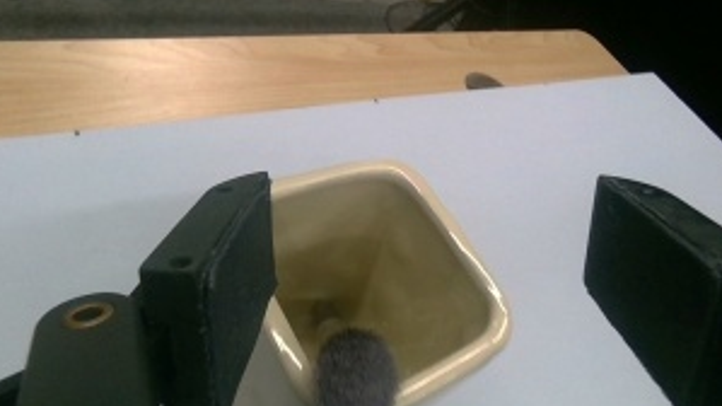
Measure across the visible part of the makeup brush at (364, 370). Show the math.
Actual size ≈ 1.8 cm
Edges: (316, 372), (393, 370)
Apparent size = √((393 − 316)² + (372 − 370)²) = 77 px
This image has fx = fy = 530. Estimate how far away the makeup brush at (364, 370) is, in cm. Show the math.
Distance from the camera = focal length × actual size / apparent size = 530 × 1.8 / 77 = 12.4 cm
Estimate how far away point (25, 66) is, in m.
0.330
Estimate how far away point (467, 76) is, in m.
0.507
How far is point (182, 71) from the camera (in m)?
0.377
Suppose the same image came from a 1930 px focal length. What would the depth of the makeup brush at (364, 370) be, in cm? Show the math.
Distance from the camera = focal length × actual size / apparent size = 1930 × 1.8 / 77 = 45.1 cm
